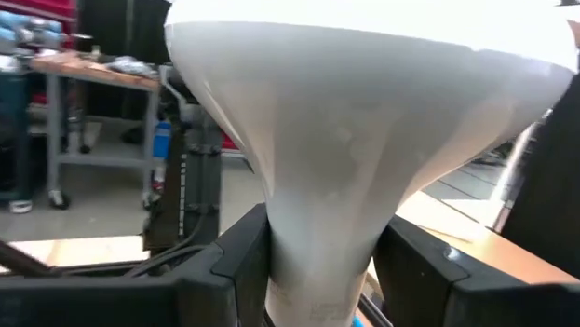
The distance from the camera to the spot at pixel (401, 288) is 3 inches.
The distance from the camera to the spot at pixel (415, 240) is 3 inches.
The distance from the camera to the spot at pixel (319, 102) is 2 inches.
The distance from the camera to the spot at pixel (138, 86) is 77 inches.
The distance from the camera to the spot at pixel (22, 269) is 17 inches.
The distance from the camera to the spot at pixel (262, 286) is 3 inches.
